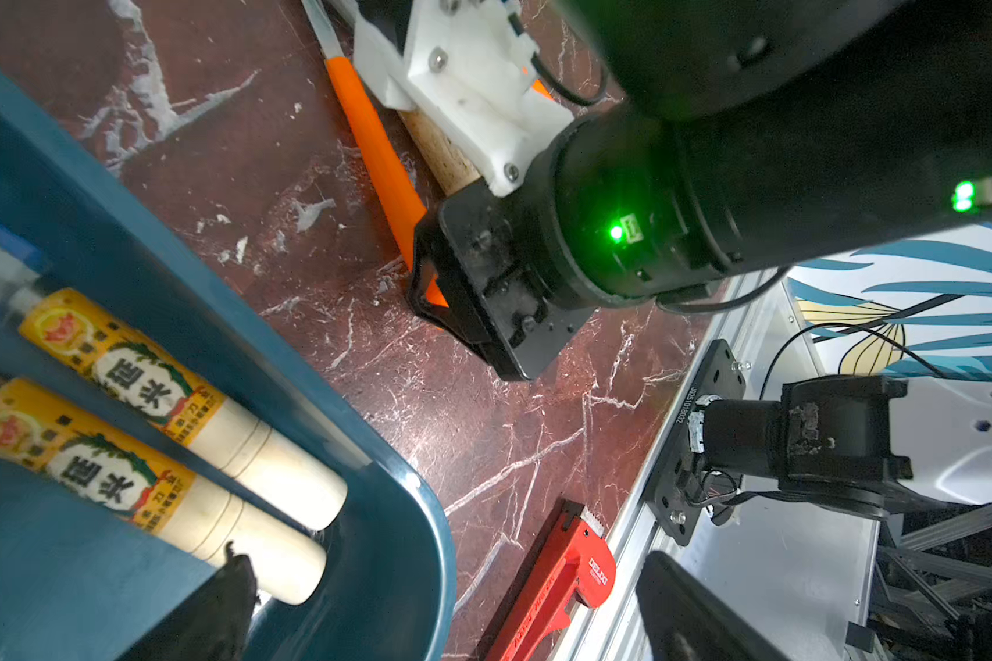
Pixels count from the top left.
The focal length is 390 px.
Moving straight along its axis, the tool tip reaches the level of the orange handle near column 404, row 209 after 16 centimetres.
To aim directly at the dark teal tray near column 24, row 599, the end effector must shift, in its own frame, down.
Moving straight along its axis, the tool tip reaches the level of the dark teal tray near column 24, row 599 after 2 centimetres.
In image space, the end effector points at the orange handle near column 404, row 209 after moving up.
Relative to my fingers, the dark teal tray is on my left.
